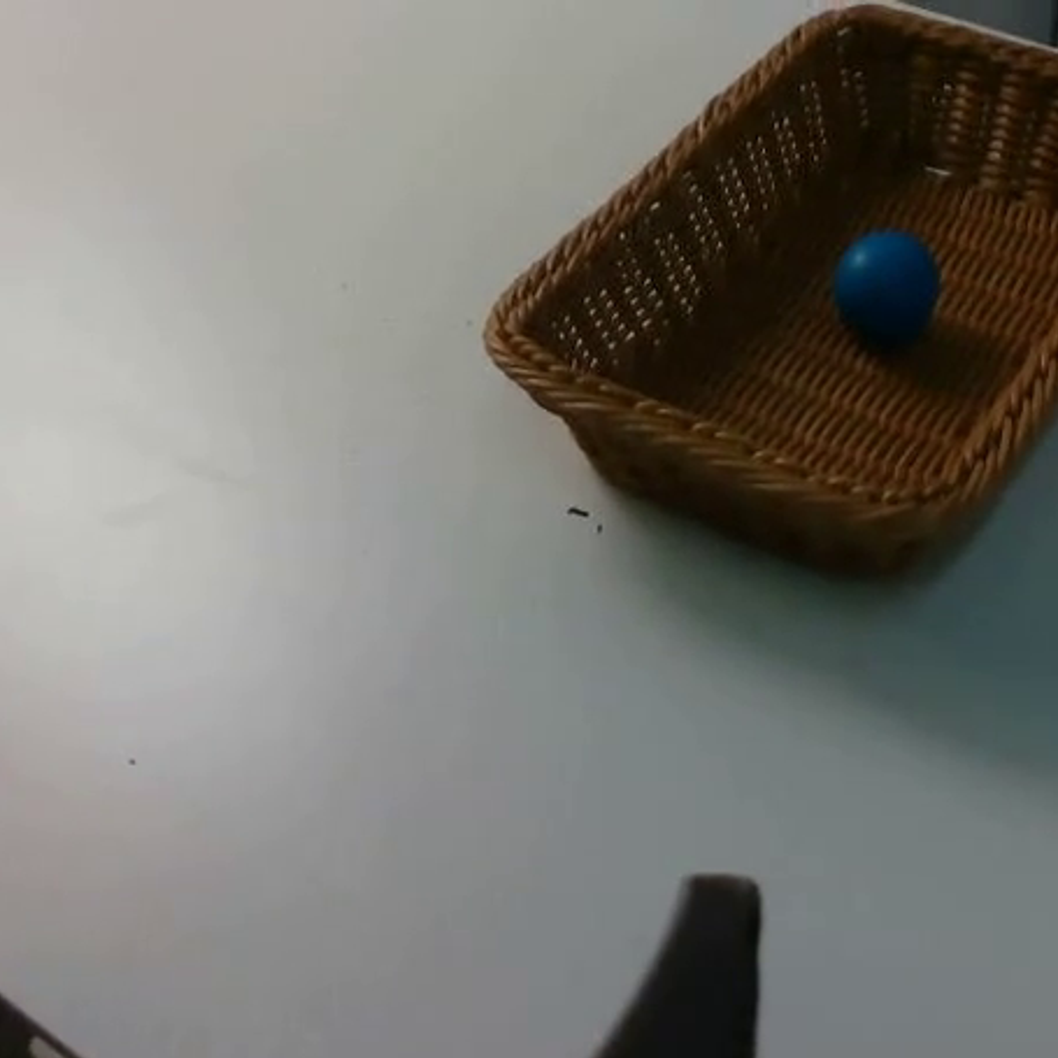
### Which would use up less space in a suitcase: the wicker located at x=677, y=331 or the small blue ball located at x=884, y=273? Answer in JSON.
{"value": "the small blue ball"}

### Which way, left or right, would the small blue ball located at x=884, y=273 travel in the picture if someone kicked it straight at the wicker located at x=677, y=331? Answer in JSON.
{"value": "left"}

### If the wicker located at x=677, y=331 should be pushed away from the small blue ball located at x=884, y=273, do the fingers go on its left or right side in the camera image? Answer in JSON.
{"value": "right"}

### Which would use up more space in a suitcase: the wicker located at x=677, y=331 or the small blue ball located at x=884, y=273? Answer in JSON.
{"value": "the wicker"}

